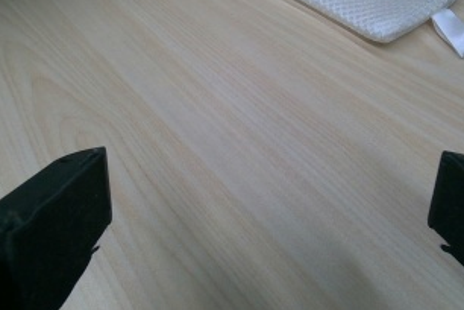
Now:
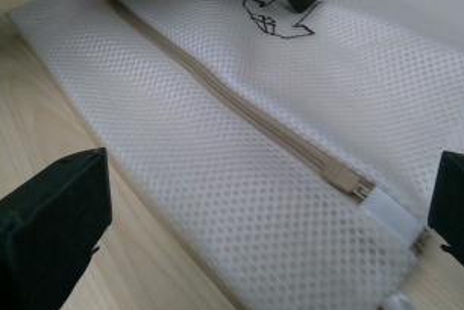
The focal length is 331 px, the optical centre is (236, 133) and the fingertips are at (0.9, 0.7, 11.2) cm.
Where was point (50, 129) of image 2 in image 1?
[49, 99]
